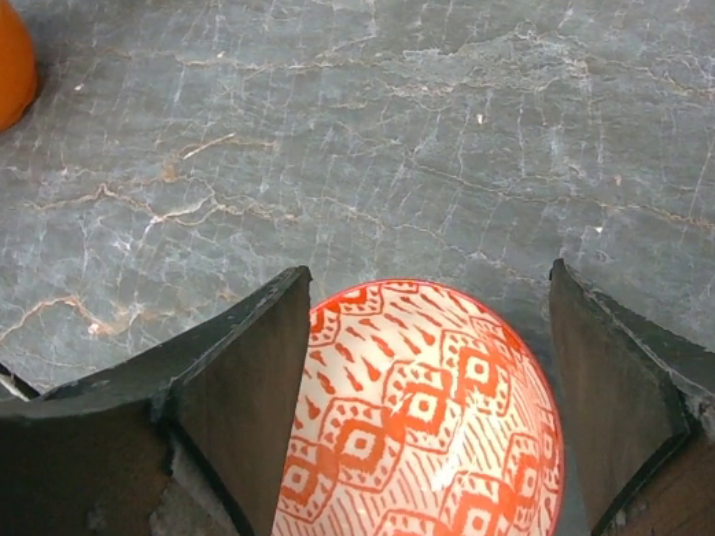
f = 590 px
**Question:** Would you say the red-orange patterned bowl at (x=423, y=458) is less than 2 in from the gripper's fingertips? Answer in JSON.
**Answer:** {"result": false}

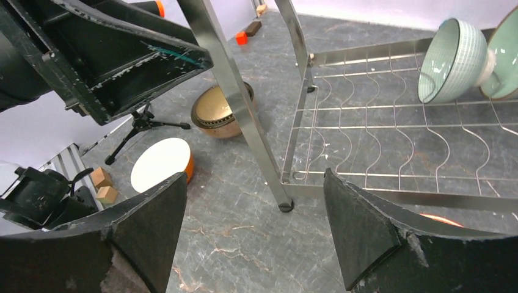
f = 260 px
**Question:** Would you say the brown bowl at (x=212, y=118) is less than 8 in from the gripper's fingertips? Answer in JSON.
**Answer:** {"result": false}

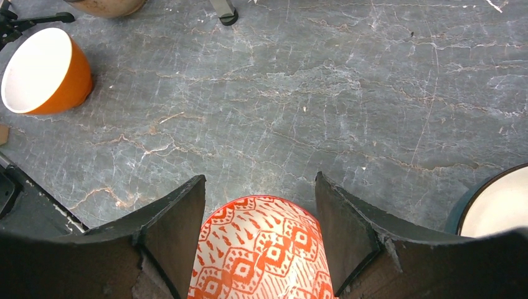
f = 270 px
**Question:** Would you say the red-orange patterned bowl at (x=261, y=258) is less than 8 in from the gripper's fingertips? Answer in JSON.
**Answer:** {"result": true}

